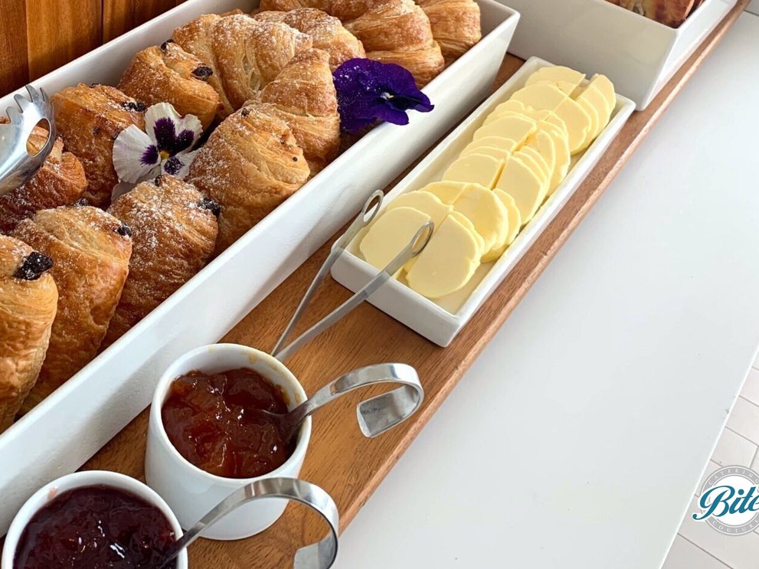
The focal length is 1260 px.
Input: Report the depth value at the chocolate filled pastry located at (77, 284).
Output: 24.1 inches
Input: Of the spot at (130, 126) and the white ceramic bowl located at (207, 485), which is a longer way from the camera?
Output: The spot at (130, 126)
Input: whats closer to the camera the spot at (355, 14) or the spot at (29, 312)
Output: The spot at (29, 312)
